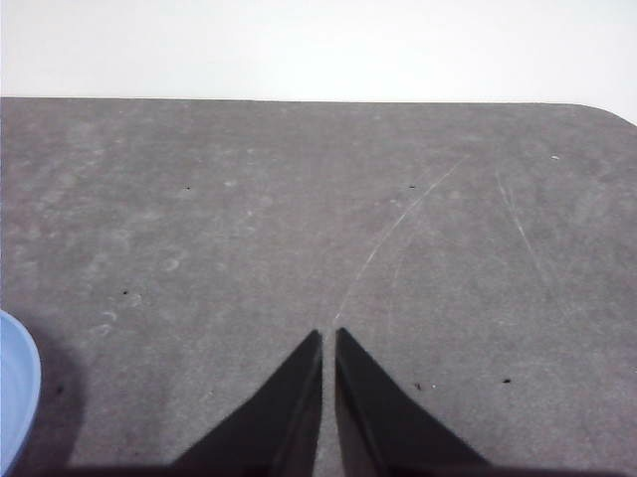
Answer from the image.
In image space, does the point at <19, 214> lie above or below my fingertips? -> above
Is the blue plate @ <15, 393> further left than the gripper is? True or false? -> true
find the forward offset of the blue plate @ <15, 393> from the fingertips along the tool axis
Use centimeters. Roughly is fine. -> about 8 centimeters
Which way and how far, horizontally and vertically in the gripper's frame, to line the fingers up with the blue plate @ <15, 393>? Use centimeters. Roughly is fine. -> left by 16 centimeters; down by 9 centimeters
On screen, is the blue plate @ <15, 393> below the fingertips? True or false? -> true
